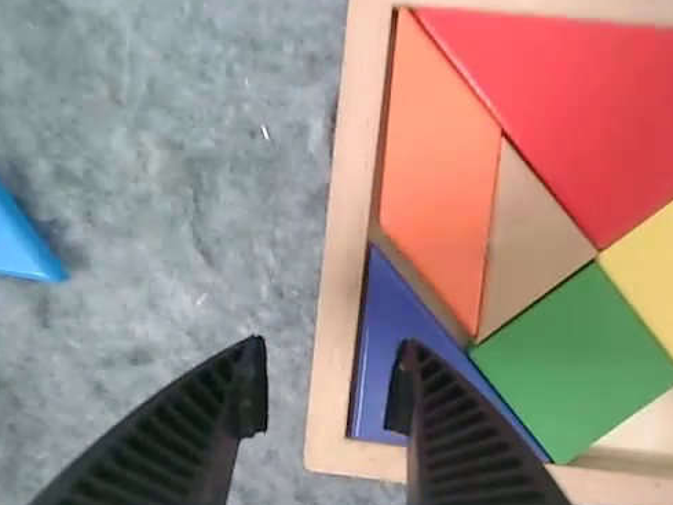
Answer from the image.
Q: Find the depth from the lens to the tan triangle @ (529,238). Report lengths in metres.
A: Approx. 0.144m.
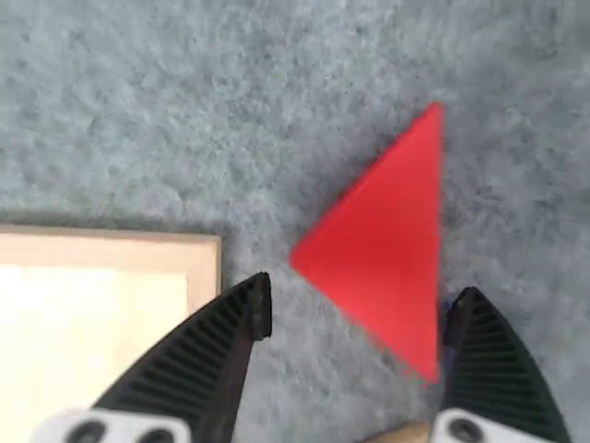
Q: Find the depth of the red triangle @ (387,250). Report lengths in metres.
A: Approx. 0.138m.
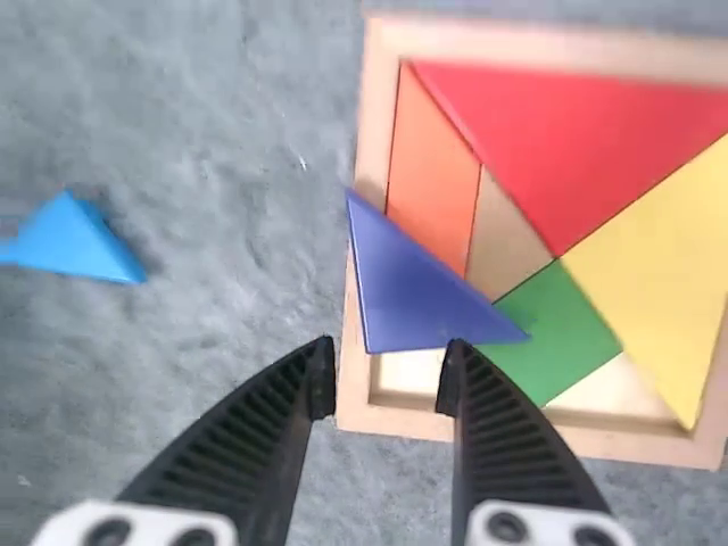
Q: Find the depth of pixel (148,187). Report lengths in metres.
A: Approx. 0.162m.
